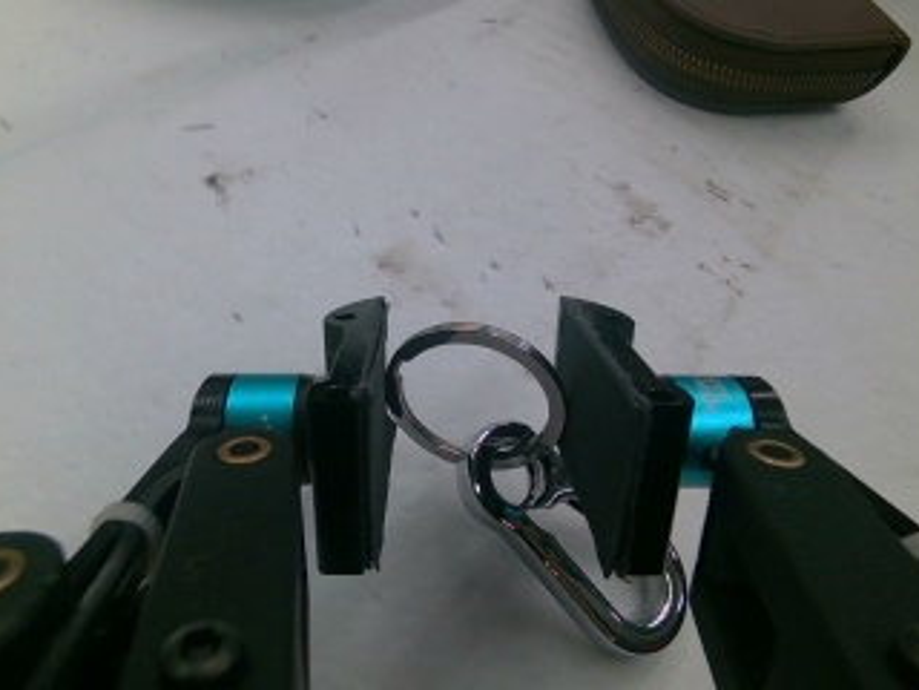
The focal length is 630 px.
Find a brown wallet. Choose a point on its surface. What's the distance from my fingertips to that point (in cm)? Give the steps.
Where the fingertips would meet: pixel (469, 386), depth ≈ 11.4 cm
Brown wallet: pixel (739, 56), depth ≈ 19.5 cm
Ahead = object depth − fingertip depth = 19.5 − 11.4 = 8.1 cm
Right of the fingertips ≈ 9.2 cm
Down from the fingertips ≈ -9.9 cm
Total distance = √(ahead² + right² + down²) = √(8.1² + 9.2² + (-9.9)²) = 15.8 cm
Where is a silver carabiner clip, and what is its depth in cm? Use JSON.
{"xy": [506, 447], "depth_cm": 10.3}
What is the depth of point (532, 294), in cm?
15.4
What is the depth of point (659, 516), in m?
0.077
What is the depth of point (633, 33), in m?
0.214
